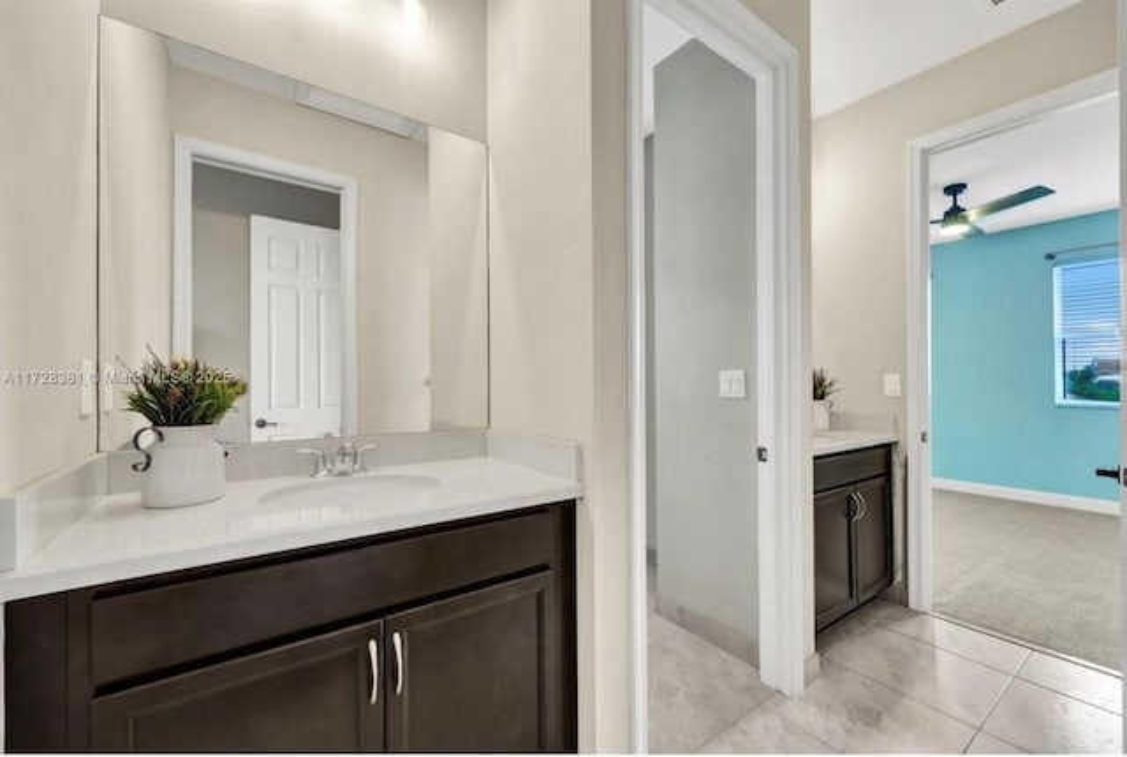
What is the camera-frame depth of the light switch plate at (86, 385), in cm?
101.4
